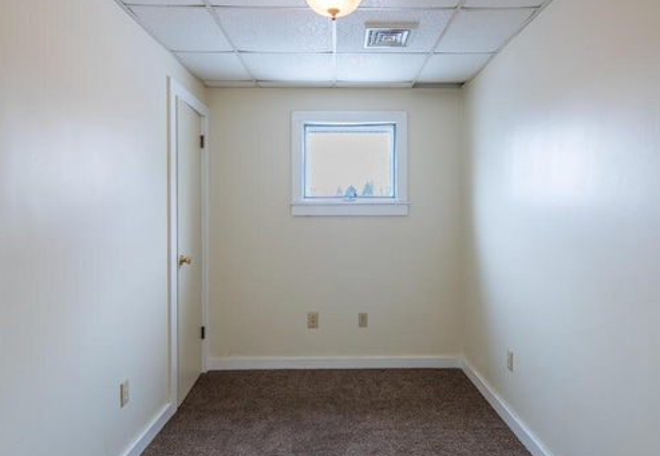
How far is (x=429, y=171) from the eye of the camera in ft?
10.7

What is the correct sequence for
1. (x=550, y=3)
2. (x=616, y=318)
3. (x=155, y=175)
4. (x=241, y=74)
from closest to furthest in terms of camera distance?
(x=616, y=318) → (x=550, y=3) → (x=155, y=175) → (x=241, y=74)

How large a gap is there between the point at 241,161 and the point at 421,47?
1638mm

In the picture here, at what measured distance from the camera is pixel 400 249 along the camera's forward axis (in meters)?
3.26

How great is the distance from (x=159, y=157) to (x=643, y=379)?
2.53 meters

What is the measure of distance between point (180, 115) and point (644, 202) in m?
2.58

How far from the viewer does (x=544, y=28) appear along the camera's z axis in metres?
1.94

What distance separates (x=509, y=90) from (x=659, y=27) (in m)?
1.14

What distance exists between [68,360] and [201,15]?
171 cm

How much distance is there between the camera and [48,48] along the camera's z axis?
1.46 m

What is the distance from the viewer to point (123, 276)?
6.57ft

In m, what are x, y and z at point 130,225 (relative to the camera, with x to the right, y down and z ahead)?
(-1.04, -0.02, 2.07)

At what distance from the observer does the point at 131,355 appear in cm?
208

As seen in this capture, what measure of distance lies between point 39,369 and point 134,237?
0.83 meters

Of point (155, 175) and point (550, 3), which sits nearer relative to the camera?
point (550, 3)

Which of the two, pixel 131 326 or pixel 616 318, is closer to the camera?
pixel 616 318

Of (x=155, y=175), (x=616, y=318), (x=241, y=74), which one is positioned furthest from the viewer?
(x=241, y=74)

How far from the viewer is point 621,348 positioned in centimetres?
142

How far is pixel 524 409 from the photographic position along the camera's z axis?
7.22 feet

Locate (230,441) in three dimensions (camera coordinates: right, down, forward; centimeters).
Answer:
(-56, 121, 226)

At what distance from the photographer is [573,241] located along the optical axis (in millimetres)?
1720

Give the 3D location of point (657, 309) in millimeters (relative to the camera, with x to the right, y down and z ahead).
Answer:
(1060, 263, 1257)
